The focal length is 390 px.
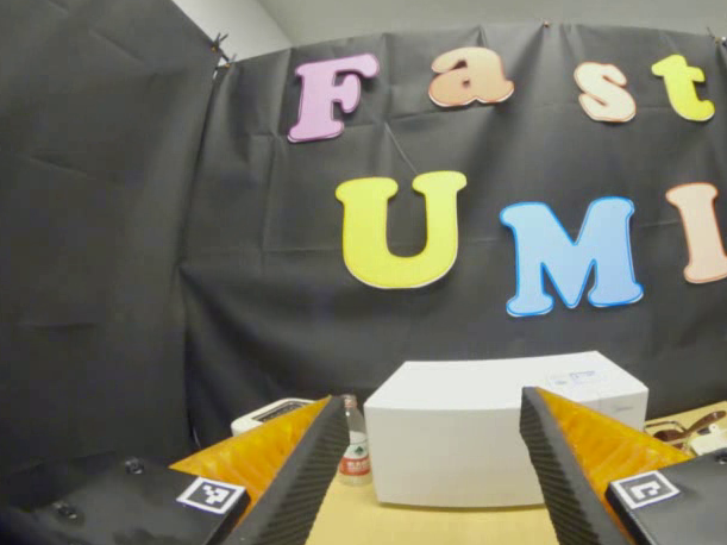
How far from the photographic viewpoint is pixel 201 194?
3.616ft

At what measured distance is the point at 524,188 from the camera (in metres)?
0.905

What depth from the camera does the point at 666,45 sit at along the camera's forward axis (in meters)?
0.807

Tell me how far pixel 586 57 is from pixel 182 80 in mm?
1367

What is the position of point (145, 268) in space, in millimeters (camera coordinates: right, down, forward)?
(-613, 9, 945)

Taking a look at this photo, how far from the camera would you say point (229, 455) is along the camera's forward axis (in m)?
0.107

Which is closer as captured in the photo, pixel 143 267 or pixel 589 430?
pixel 589 430

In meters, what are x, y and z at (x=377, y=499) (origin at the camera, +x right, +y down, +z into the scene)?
(0.003, 0.473, 0.582)

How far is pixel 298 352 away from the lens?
994 millimetres

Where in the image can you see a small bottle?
(357,449)

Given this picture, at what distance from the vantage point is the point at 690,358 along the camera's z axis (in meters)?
0.703

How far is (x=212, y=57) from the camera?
3.800 ft

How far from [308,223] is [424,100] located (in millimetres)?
538

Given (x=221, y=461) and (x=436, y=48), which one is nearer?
(x=221, y=461)

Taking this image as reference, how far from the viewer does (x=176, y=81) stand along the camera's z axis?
1010 millimetres

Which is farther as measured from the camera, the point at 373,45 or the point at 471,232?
the point at 373,45

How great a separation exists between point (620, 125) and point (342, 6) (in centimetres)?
228.4

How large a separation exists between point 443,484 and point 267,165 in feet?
3.406

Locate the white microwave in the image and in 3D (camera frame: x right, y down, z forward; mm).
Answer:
(453, 438), at (125, 294, 524)
